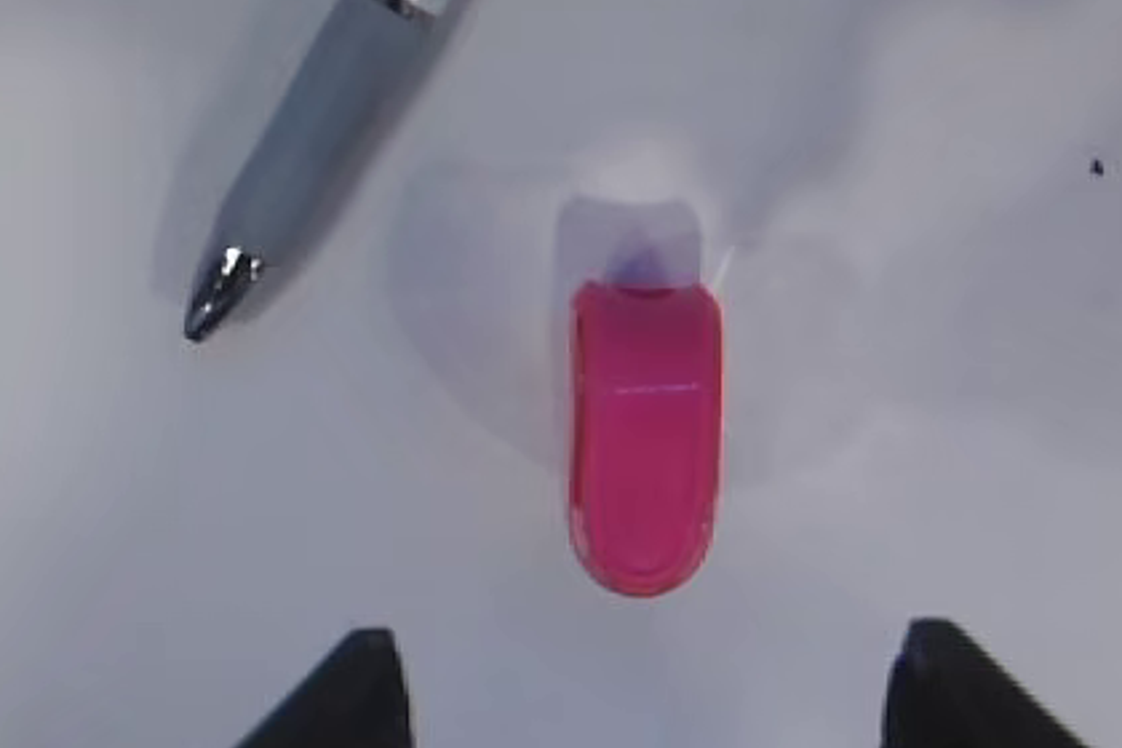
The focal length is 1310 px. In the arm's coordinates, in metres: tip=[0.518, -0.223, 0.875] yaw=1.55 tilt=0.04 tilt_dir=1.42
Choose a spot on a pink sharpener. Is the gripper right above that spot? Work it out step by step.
Pink sharpener: pixel (642, 431)
Spot straight below the gripper: (618, 427)
Gap right in the image: about 0.003 m
Gap up in the image: about -0.001 m
Image right, in the arm's axes = (cos(yaw), sin(yaw)) = (cos(1.55), sin(1.55)) = (0.021, 1.000)
Image up, in the arm's axes = (-sin(yaw), cos(yaw)) = (-1.000, 0.021)
Move = gap right * image right + gap up * image up = 0.003 * (0.021, 1.000) + (-0.001) * (-1.000, 0.021) = (0.001, 0.003) m
New position = tip + move = (0.518, -0.223) + (0.001, 0.003) = (0.519, -0.220) m
Length of the move = sqrt(0.001^2 + 0.003^2) = 0.003 m
Lined up (within 0.02 m)? 0.003 < 0.02, so yes
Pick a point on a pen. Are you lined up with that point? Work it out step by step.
Pen: pixel (329, 118)
Spot straight below the gripper: (618, 427)
Gap right in the image: about -0.037 m
Gap up in the image: about 0.033 m
Image right, in the arm's axes = (cos(yaw), sin(yaw)) = (cos(1.55), sin(1.55)) = (0.021, 1.000)
Image up, in the arm's axes = (-sin(yaw), cos(yaw)) = (-1.000, 0.021)
Move = gap right * image right + gap up * image up = -0.037 * (0.021, 1.000) + 0.033 * (-1.000, 0.021) = (-0.034, -0.036) m
New position = tip + move = (0.518, -0.223) + (-0.034, -0.036) = (0.484, -0.259) m
Length of the move = sqrt((-0.034)^2 + (-0.036)^2) = 0.050 m
Lined up (within 0.02 m)? 0.050 >= 0.02, so no
